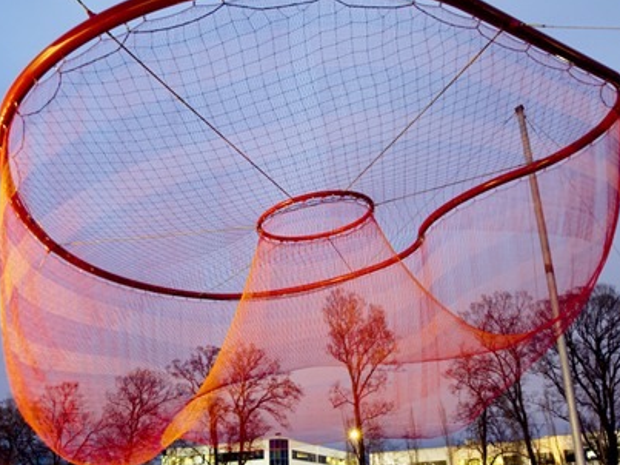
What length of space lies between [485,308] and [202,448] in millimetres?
24550

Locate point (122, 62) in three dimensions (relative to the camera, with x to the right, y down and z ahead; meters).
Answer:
(-1.60, -1.44, 4.33)

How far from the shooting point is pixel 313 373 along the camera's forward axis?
10.3m

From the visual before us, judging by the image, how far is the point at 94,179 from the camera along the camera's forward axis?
5.55 m

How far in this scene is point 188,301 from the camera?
8862 millimetres

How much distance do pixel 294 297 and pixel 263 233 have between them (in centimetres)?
133

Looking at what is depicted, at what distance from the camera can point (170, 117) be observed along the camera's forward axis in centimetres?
510

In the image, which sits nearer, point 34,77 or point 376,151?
point 34,77

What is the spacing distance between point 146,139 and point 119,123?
0.32 meters

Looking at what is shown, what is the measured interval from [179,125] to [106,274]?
367 cm

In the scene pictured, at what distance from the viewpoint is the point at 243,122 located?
17.2 feet

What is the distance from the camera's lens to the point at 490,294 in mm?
8689

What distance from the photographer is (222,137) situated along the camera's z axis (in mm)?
5416

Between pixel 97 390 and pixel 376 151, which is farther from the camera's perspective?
pixel 97 390

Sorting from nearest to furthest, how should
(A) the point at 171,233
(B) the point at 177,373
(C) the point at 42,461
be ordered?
(A) the point at 171,233, (B) the point at 177,373, (C) the point at 42,461

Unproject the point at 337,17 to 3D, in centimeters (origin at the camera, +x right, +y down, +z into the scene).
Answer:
(23, -179, 431)

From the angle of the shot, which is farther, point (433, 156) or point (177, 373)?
point (177, 373)

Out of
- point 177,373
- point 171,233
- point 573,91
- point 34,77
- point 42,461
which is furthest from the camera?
point 42,461

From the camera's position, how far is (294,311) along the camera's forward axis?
8493 millimetres

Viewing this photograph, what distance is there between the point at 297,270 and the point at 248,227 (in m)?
1.33

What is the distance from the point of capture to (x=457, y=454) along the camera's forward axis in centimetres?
4548

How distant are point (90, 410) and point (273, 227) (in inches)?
210

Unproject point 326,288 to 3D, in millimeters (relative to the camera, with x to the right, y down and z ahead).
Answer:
(280, 967, 8615)
